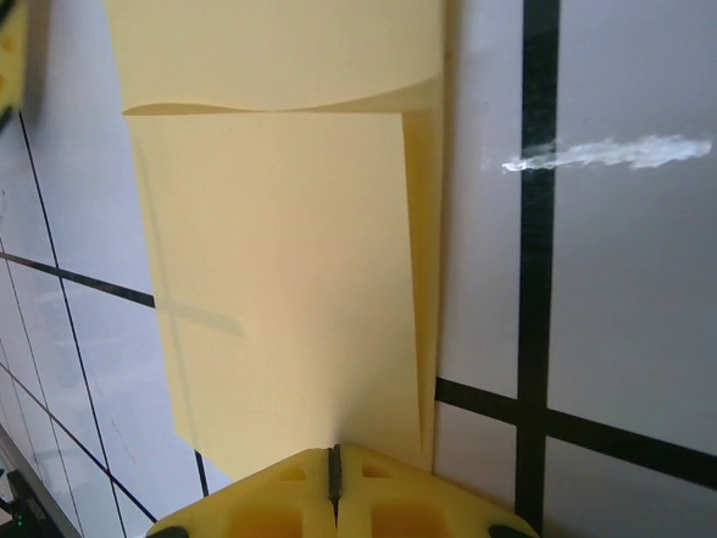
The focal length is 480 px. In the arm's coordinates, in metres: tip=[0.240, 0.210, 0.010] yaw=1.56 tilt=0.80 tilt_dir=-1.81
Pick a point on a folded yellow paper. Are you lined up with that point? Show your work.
Folded yellow paper: pixel (290, 281)
Going straight down, the gripper lands at: (347, 469)
Offset right in the image ≈ -0.010 m
Offset up in the image ≈ 0.037 m
Image right, in the arm's axes = (cos(yaw), sin(yaw)) = (cos(1.56), sin(1.56)) = (0.011, 1.000)
Image up, in the arm's axes = (-sin(yaw), cos(yaw)) = (-1.000, 0.011)
Move = offset right * image right + offset up * image up = -0.010 * (0.011, 1.000) + 0.037 * (-1.000, 0.011) = (-0.037, -0.010) m
Goal = tip + move = (0.240, 0.210) + (-0.037, -0.010) = (0.203, 0.200) m
Distance to move = sqrt((-0.037)^2 + (-0.010)^2) = 0.038 m
Lined up (within 0.02 m)? 0.038 >= 0.02, so no
